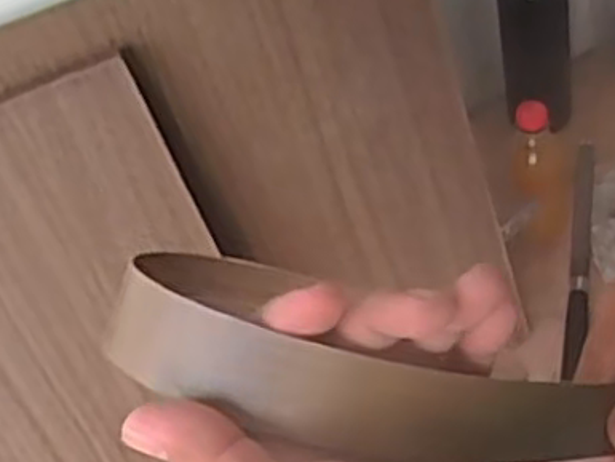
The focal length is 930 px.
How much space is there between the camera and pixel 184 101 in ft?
2.196

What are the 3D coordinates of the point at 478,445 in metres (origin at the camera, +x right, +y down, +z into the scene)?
(0.056, 0.069, 0.302)

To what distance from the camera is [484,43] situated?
3.358ft

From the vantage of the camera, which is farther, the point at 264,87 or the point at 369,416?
the point at 264,87

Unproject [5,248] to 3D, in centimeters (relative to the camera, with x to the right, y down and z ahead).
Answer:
(-18.3, 0.8, 64.3)

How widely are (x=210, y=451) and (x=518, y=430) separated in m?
0.105

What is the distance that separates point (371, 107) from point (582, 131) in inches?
15.58

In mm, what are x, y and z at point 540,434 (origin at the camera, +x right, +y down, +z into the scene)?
(81, 71, 322)

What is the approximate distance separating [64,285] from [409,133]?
0.875 feet

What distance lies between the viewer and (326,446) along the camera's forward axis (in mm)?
286

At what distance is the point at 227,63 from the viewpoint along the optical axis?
66.1 cm

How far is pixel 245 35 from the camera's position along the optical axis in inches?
25.69

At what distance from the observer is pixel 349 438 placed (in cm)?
28.5

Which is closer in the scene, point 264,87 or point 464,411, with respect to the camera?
point 464,411

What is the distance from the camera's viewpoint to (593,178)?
38.05 inches

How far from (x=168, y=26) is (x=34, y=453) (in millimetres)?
300

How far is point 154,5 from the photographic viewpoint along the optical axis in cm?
62.5

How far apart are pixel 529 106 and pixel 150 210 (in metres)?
0.357

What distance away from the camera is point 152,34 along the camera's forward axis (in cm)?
63.6

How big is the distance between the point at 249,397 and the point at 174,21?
402mm
